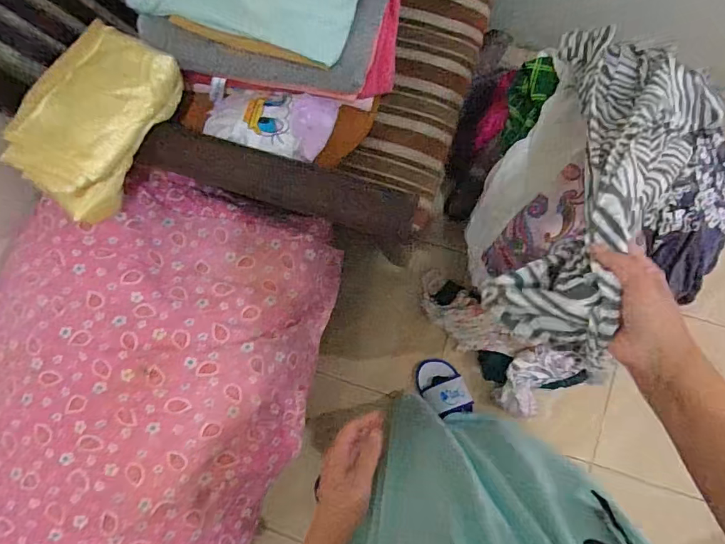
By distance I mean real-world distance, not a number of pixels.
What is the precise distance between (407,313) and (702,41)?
0.911m

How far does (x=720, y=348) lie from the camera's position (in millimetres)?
1095

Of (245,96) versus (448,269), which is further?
(448,269)

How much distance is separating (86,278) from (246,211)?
25.8 cm

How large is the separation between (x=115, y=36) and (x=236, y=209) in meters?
0.301

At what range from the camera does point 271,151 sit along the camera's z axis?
688 mm

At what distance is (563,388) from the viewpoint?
3.487 feet

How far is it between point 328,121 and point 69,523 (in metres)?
0.659

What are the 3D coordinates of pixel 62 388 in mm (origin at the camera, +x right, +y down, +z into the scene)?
(-410, 158, 625)

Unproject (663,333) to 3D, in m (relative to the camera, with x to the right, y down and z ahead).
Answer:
(0.241, 0.048, 0.364)

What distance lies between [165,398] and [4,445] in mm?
232

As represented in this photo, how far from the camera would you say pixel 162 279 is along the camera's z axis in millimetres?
690

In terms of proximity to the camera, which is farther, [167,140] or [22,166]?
[167,140]

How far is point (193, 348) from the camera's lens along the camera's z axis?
64.6 cm

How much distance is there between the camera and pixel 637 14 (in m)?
1.056

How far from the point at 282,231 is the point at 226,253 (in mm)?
98

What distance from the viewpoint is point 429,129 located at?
2.581 ft

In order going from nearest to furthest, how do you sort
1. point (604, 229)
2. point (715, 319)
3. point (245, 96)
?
point (604, 229)
point (245, 96)
point (715, 319)

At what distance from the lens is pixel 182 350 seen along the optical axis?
642mm

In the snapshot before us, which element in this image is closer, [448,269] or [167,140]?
[167,140]

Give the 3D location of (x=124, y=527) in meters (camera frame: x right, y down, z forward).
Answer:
(-0.311, 0.333, 0.606)

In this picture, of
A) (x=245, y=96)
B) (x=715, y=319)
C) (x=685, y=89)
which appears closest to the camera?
(x=685, y=89)

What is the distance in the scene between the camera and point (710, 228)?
24.81 inches
